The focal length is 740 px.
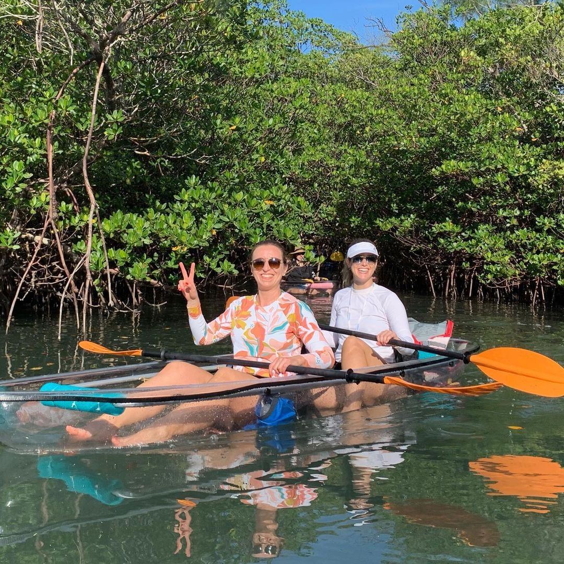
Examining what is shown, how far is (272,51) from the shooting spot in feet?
62.7

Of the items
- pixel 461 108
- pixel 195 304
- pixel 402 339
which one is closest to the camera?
pixel 195 304

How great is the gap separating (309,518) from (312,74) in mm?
18337

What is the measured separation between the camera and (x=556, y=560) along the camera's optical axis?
9.67 ft

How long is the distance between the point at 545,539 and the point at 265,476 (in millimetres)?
1435

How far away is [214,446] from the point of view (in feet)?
14.1

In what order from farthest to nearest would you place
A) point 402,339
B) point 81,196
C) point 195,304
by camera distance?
point 81,196 → point 402,339 → point 195,304

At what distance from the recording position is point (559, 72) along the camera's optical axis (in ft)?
37.8

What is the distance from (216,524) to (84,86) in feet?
21.8

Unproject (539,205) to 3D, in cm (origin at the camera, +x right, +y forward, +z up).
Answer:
(435, 1248, 129)

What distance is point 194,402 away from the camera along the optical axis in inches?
167

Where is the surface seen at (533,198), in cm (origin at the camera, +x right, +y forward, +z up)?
(405, 1190, 135)

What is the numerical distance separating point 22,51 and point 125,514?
6547mm

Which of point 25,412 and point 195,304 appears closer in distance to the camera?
point 25,412

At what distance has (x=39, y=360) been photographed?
702 centimetres

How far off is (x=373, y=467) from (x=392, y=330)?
1.77 meters

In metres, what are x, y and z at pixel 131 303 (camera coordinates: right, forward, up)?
(-2.39, 11.73, -0.34)

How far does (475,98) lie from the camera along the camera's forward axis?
12391 millimetres

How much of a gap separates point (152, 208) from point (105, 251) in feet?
4.10

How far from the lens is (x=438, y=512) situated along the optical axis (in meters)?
3.42

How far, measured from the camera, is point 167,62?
9.42 metres

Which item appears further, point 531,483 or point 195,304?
point 195,304

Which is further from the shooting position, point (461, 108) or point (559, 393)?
point (461, 108)
